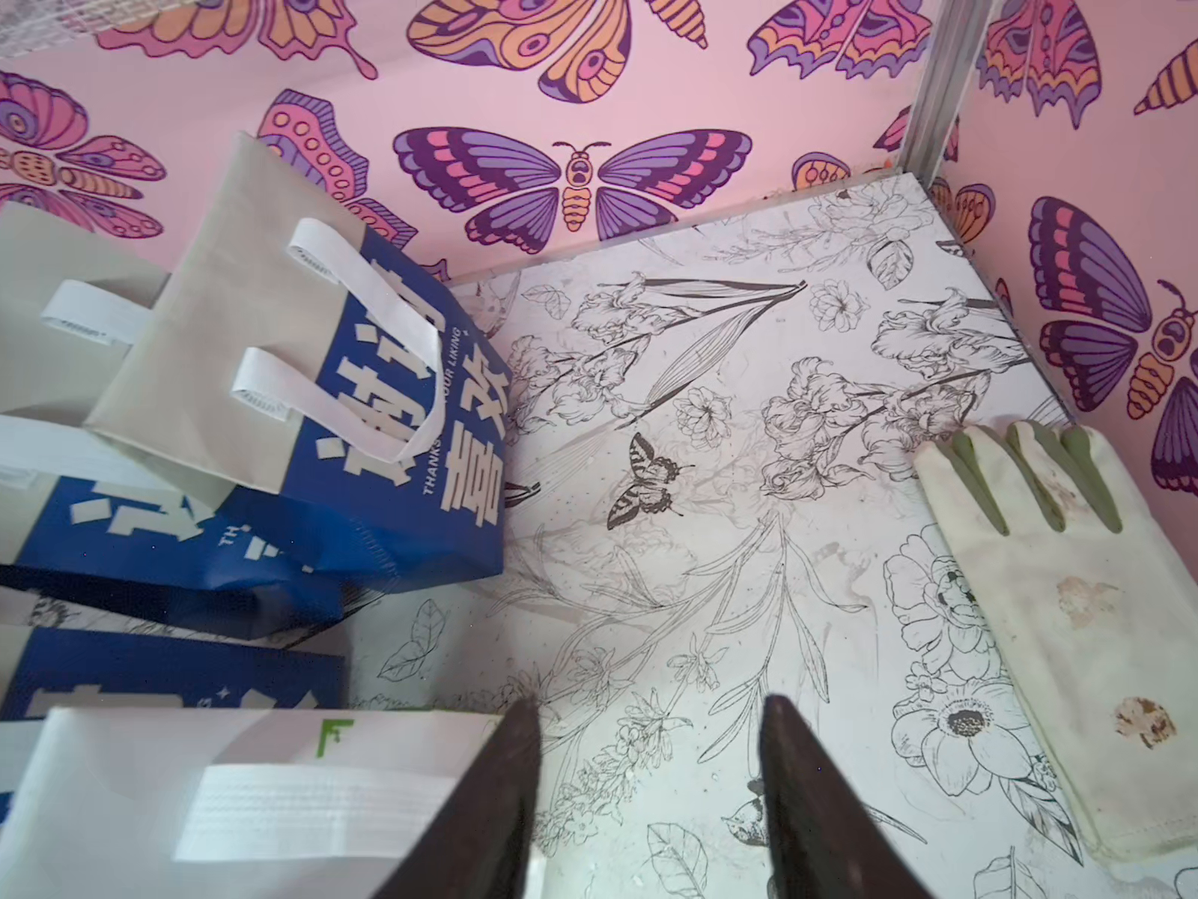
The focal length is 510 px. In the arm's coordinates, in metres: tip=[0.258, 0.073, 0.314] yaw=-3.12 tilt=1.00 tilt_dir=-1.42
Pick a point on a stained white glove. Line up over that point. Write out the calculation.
Stained white glove: at (1109, 624)
Spot straight below the gripper: (738, 750)
Error right in the image ≈ 0.251 m
Error up in the image ≈ 0.069 m
Image right, in the arm's axes = (cos(yaw), sin(yaw)) = (cos(-3.12), sin(-3.12)) = (-1.000, -0.022)
Image up, in the arm's axes = (-sin(yaw), cos(yaw)) = (0.022, -1.000)
Move = error right × image right + error up × image up = 0.251 × (-1.000, -0.022) + 0.069 × (0.022, -1.000) = (-0.249, -0.075) m
Target = tip + move = (0.258, 0.073) + (-0.249, -0.075) = (0.009, -0.002) m
Length of the move = √((-0.249)² + (-0.075)²) = 0.260 m
Lined up to begin with (within 0.02 m)? 0.260 ≥ 0.02, so no
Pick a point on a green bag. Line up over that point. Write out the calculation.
Green bag: at (177, 778)
Spot straight below the gripper: (738, 750)
Error right in the image ≈ -0.179 m
Error up in the image ≈ -0.012 m
Image right, in the arm's axes = (cos(yaw), sin(yaw)) = (cos(-3.12), sin(-3.12)) = (-1.000, -0.022)
Image up, in the arm's axes = (-sin(yaw), cos(yaw)) = (0.022, -1.000)
Move = error right × image right + error up × image up = -0.179 × (-1.000, -0.022) + (-0.012) × (0.022, -1.000) = (0.179, 0.016) m
Target = tip + move = (0.258, 0.073) + (0.179, 0.016) = (0.437, 0.089) m
Length of the move = √(0.179² + 0.016²) = 0.180 m
Lined up to begin with (within 0.02 m)? 0.180 ≥ 0.02, so no
